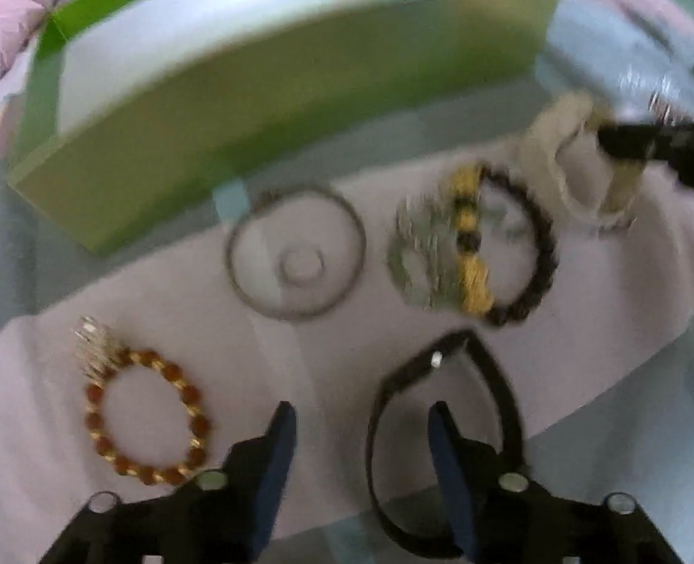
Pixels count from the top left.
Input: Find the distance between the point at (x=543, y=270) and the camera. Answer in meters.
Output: 0.148
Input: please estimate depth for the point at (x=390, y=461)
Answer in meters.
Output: 0.124
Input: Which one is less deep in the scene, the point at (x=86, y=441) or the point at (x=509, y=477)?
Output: point at (x=509, y=477)
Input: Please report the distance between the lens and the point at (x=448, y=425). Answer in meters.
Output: 0.096
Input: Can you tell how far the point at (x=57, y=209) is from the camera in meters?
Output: 0.117
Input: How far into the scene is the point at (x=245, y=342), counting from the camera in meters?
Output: 0.143
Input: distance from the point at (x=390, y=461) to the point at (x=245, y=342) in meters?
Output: 0.071
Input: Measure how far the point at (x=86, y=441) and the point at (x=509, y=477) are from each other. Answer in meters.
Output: 0.165
